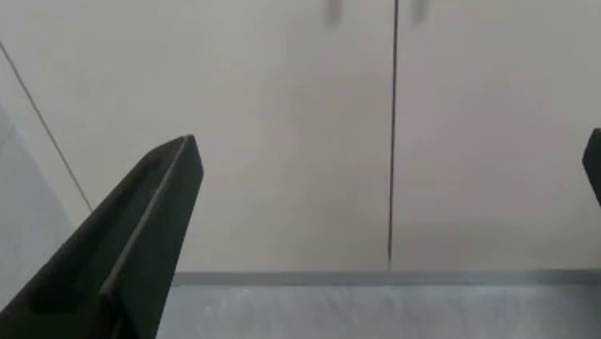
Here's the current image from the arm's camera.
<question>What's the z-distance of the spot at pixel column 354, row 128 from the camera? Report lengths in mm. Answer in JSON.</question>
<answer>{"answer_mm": 573}</answer>
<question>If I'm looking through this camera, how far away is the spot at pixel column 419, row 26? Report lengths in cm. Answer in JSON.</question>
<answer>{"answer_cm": 47.7}</answer>
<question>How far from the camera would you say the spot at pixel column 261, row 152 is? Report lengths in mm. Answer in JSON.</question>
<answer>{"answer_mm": 609}</answer>
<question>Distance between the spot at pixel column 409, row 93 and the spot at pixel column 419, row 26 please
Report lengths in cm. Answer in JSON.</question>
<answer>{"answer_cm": 7.8}</answer>
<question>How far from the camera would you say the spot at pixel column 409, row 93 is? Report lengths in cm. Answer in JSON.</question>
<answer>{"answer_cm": 53.3}</answer>
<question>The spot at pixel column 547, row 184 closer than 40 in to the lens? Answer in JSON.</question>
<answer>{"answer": true}</answer>
